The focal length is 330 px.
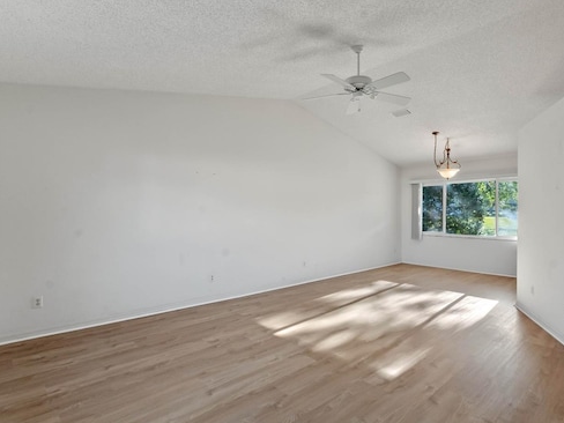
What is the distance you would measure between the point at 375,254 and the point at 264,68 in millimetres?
5216

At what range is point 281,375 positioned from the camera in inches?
109

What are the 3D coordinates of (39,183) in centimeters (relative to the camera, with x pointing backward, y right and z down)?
(-385, -258, -30)

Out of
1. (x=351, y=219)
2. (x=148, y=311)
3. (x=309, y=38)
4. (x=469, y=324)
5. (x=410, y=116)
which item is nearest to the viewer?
(x=309, y=38)

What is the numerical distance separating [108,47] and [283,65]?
174cm

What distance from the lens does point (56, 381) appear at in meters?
2.84

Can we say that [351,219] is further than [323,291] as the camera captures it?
Yes

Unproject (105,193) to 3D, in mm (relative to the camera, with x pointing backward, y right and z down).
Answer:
(-4236, -2096, -213)

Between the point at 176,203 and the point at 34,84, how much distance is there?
194cm

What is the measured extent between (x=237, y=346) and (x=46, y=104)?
331cm

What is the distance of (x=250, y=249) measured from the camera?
5.47 metres

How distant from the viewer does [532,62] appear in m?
3.16

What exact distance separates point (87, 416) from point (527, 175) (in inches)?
207

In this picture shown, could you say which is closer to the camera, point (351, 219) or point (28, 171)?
point (28, 171)

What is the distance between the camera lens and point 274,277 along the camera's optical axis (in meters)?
5.76

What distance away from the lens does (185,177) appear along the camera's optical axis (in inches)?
190

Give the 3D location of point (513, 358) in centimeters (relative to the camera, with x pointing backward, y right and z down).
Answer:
(-285, 213, 136)

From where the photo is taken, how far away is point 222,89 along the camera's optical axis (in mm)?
4710

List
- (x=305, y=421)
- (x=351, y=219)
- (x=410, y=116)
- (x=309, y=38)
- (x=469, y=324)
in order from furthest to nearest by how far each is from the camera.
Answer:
(x=351, y=219)
(x=410, y=116)
(x=469, y=324)
(x=309, y=38)
(x=305, y=421)

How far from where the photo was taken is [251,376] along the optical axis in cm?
278

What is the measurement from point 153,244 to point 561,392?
4.48 meters

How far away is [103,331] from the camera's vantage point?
155 inches

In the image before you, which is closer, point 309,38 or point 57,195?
point 309,38
